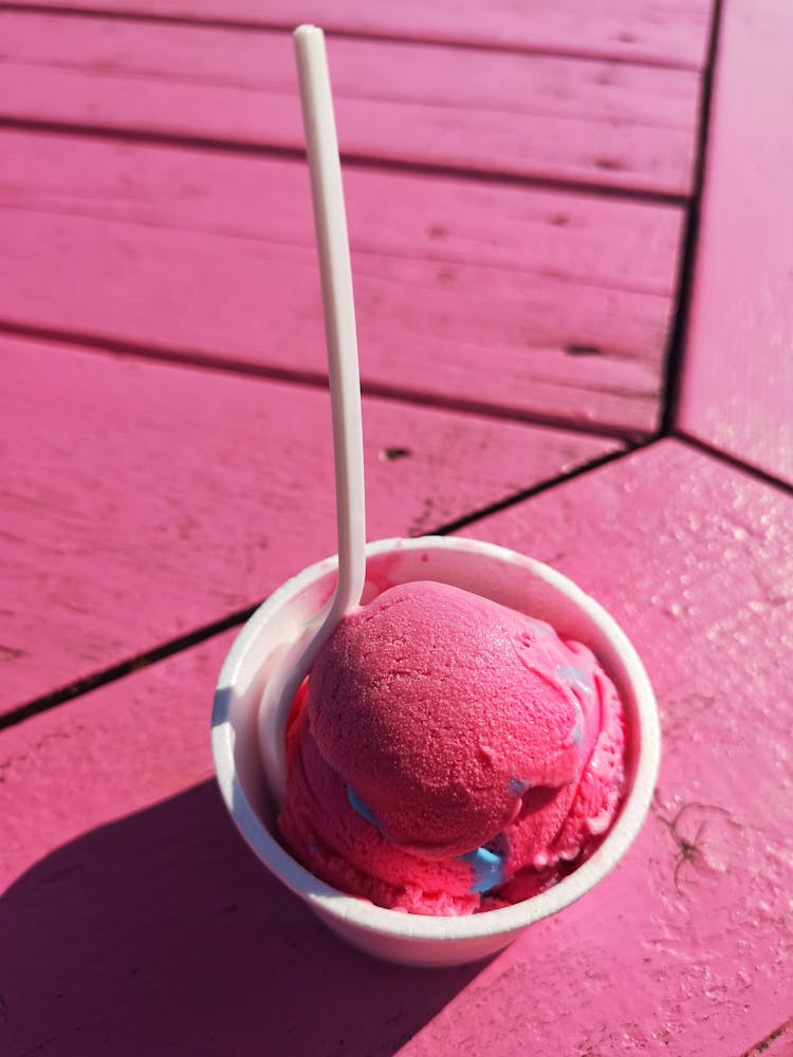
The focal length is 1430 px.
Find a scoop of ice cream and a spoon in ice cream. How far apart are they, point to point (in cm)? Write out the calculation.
Scoop of ice cream: at (450, 753), depth ≈ 27.3 cm
Spoon in ice cream: at (338, 401), depth ≈ 25.5 cm
Gap in the image plane ≈ 6.9 cm
Depth gap = 27.3 - 25.5 = 1.8 cm
Straight-line distance = sqrt(gap in the image plane^2 + depth gap^2) = sqrt(6.9^2 + 1.8^2) = 7.1 cm
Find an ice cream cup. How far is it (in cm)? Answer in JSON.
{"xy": [481, 580], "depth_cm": 31.8}
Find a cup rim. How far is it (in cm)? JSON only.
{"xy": [427, 923], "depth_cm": 26.5}
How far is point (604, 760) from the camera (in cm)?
29.4
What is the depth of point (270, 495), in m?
0.396
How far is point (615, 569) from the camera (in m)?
0.378
